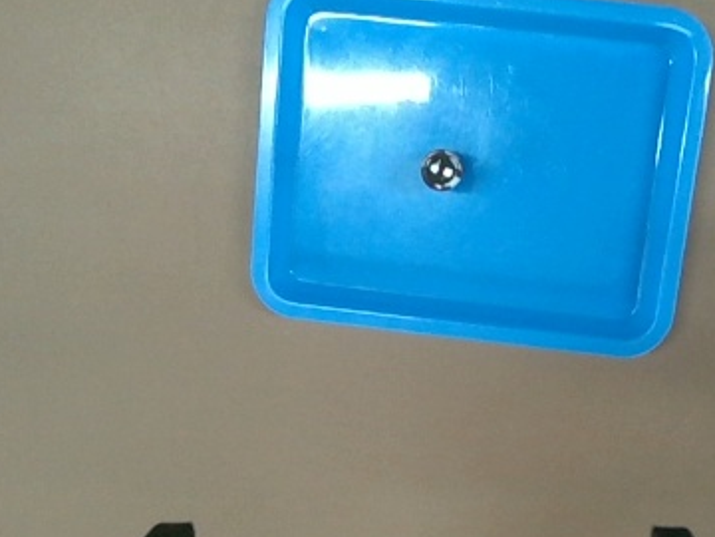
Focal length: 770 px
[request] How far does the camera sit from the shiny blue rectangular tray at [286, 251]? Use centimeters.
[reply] 63.5
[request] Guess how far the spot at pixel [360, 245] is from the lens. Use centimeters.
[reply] 63.0
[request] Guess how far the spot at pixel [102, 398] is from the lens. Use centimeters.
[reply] 69.2
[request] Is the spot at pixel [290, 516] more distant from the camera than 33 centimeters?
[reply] yes
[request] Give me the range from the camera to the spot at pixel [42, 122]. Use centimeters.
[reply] 66.4
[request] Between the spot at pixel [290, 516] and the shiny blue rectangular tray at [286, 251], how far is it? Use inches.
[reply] 9.1
